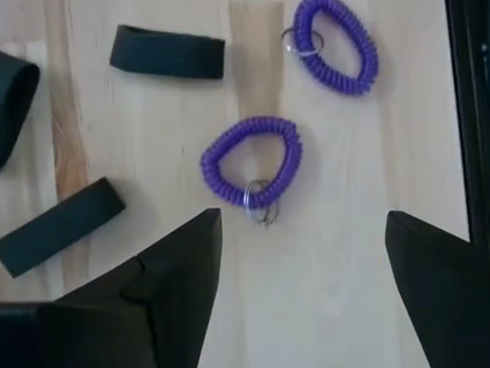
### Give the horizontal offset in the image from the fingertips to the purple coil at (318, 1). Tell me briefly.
1.7 cm to the right, roughly.

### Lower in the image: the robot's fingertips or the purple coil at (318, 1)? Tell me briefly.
In the image, the robot's fingertips appear lower than the purple coil at (318, 1).

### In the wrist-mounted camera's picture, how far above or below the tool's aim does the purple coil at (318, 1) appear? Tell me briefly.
Move 7.1 cm up.

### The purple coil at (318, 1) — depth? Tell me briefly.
That's 20.4 cm.

